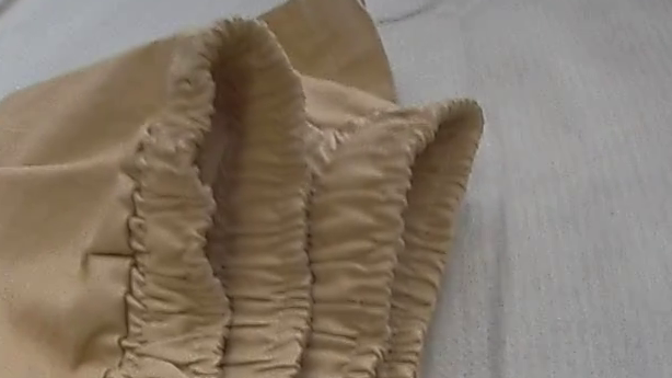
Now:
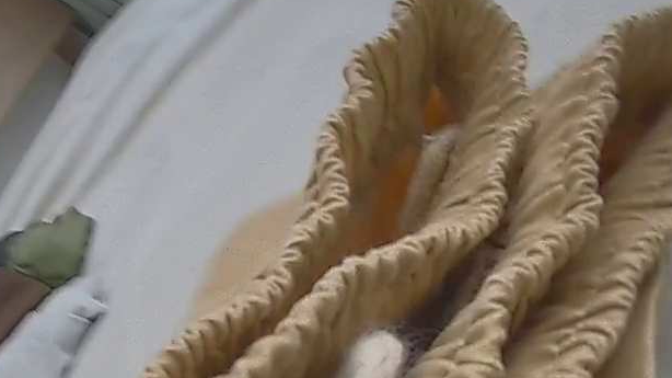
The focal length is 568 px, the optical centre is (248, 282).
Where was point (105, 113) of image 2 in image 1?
out of view
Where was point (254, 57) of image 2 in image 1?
out of view
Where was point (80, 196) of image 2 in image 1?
out of view
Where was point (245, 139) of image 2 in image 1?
[57, 49]
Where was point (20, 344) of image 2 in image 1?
out of view
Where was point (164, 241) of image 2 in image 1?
out of view
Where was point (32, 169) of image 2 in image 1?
out of view
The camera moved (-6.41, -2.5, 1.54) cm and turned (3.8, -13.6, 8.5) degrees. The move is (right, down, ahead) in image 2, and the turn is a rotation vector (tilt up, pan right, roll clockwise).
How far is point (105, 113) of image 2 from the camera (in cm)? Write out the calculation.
Same point in image 1: out of view, so can't triangulate
Depth ≈ 76.0 cm
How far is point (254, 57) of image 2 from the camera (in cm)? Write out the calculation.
Same point in image 1: out of view, so can't triangulate
Depth ≈ 48.1 cm
